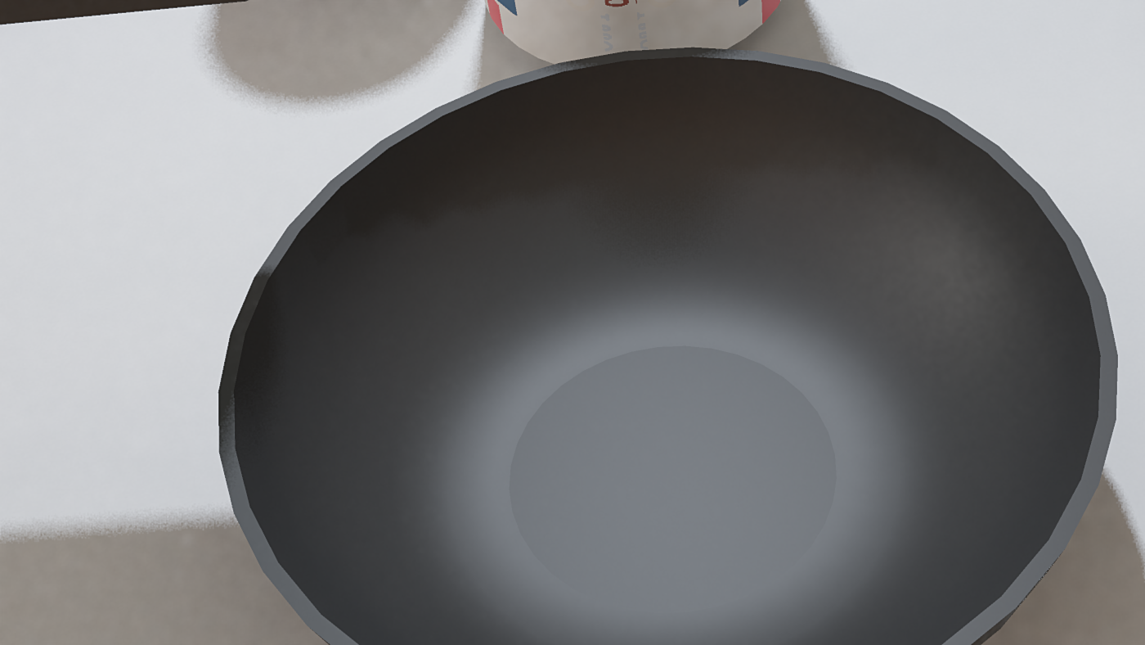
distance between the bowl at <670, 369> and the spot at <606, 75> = 6.4 cm
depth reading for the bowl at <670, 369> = 38.5 cm
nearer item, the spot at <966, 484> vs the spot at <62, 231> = the spot at <966, 484>
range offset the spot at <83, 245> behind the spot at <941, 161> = 6.3 cm
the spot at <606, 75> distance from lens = 39.1 cm
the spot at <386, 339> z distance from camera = 38.1 cm
